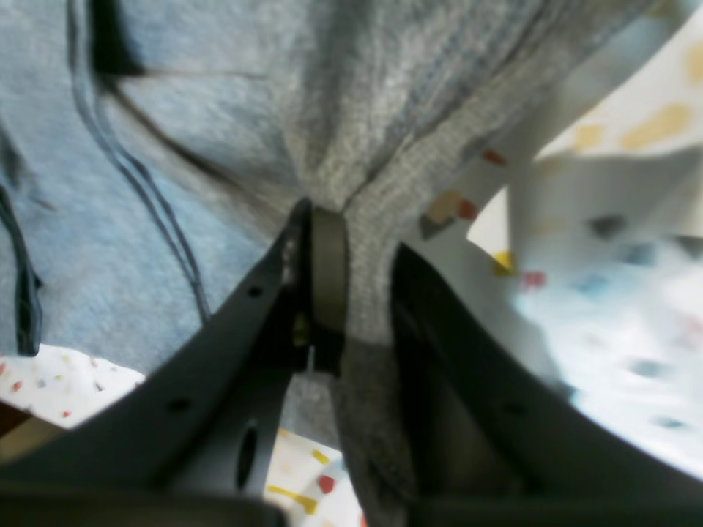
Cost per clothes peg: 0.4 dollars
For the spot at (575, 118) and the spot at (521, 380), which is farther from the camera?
spot at (575, 118)
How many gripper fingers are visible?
Two gripper fingers are visible.
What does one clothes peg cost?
0.4 dollars
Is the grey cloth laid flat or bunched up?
The grey cloth is bunched up.
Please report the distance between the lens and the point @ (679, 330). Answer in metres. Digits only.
0.110
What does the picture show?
A dark gripper is pinching a bunched grey cloth above a white surface with colourful specks.
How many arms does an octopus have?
Eight arms
